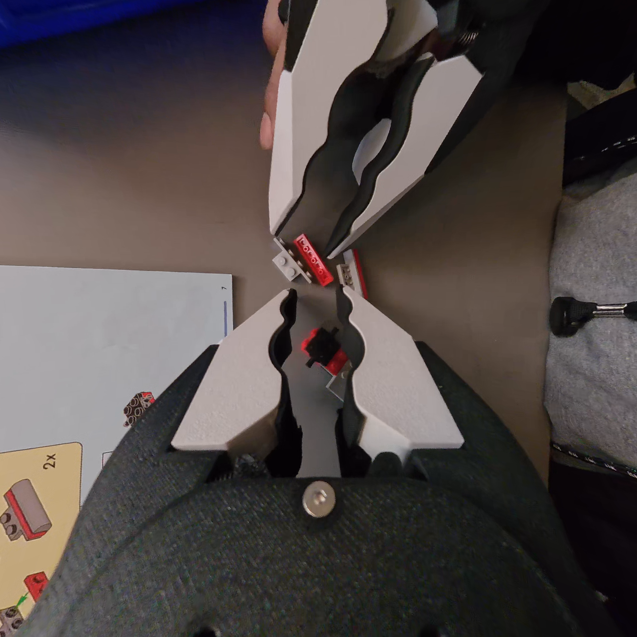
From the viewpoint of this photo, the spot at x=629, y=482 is seven inches away.
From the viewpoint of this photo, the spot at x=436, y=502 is two inches away.
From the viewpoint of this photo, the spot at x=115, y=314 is five inches away.
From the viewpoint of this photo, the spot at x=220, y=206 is six inches away.
